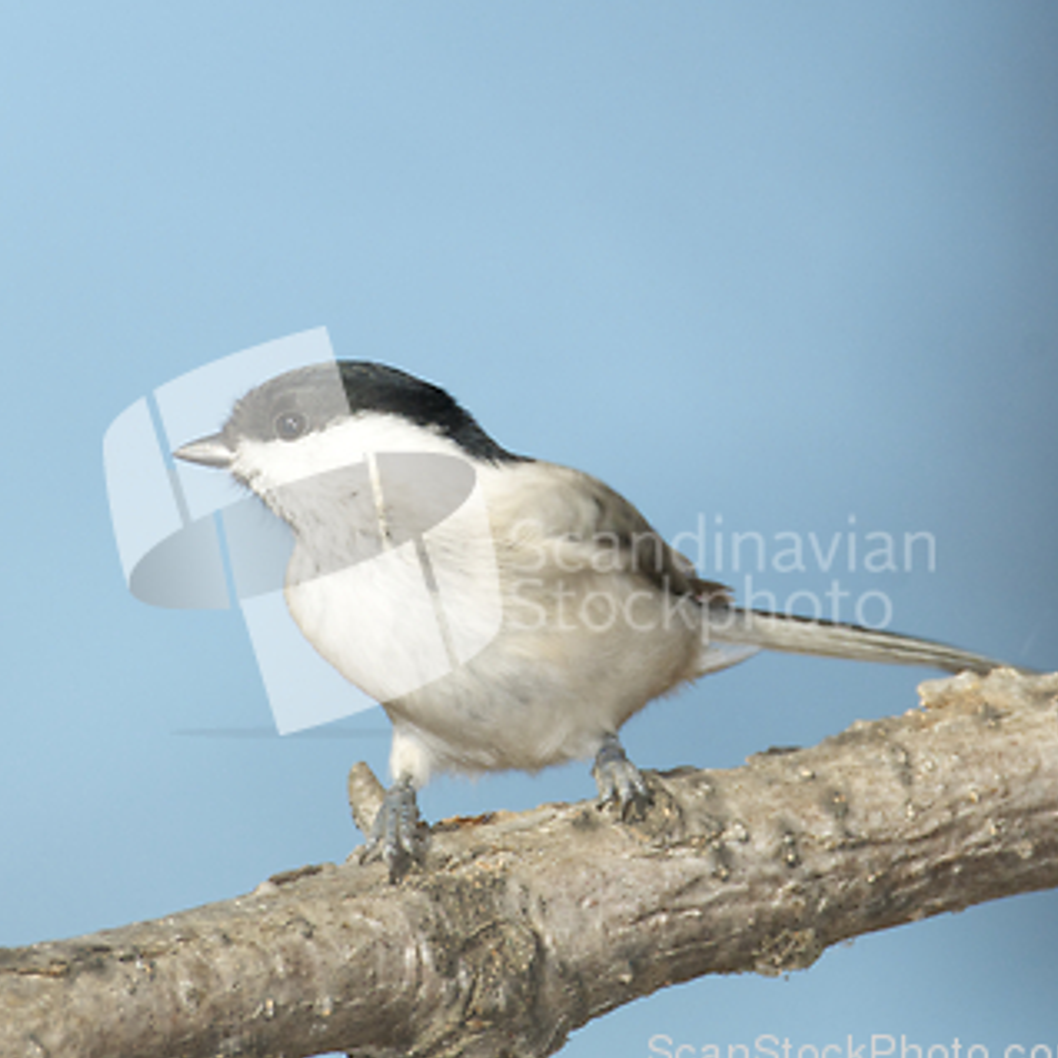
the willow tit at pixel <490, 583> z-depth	21.7 cm
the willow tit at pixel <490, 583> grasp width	5.7 cm
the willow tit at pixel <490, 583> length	11.0 cm
